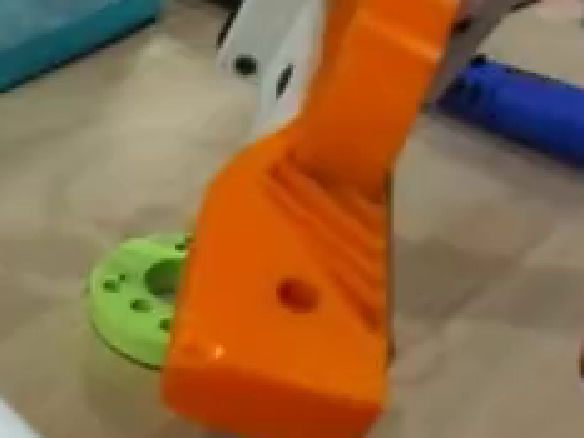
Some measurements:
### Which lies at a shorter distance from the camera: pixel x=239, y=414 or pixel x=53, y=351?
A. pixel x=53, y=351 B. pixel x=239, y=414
B. pixel x=239, y=414

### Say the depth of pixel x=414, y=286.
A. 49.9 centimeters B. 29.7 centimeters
A. 49.9 centimeters

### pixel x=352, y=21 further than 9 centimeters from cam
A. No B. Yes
B. Yes

